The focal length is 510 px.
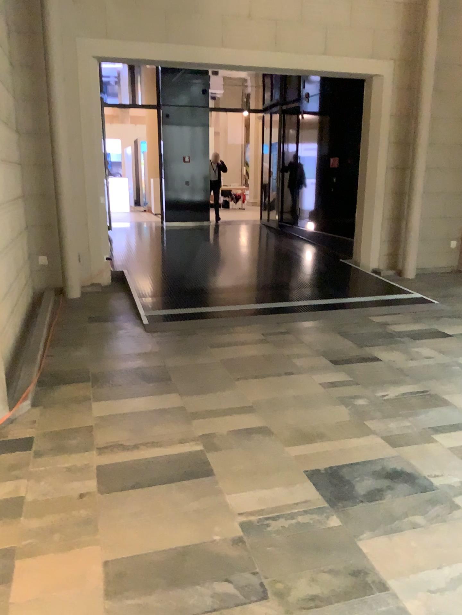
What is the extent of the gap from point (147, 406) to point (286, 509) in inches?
54.5

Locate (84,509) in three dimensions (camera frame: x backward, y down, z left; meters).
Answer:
(-2.40, 0.95, 0.69)

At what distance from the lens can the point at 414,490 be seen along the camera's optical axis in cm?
253

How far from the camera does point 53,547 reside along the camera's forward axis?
84.7 inches

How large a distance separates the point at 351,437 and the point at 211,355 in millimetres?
1682

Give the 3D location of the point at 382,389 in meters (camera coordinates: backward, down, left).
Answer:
(-3.74, 0.61, -1.10)

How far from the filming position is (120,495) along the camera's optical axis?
2504 millimetres

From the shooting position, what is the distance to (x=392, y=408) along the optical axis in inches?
135

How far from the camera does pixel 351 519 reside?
91.7 inches

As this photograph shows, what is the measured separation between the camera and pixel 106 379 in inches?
153

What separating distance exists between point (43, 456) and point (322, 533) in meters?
1.57

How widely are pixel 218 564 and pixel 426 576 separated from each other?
81 centimetres

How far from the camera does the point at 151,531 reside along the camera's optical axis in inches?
88.6

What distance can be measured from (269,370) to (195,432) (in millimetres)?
1149

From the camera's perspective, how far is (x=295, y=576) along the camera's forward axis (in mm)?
1992

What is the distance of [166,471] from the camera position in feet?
8.91

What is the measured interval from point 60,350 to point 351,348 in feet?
8.42

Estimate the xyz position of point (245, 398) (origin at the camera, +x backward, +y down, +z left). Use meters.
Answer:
(-3.59, 0.65, -0.09)
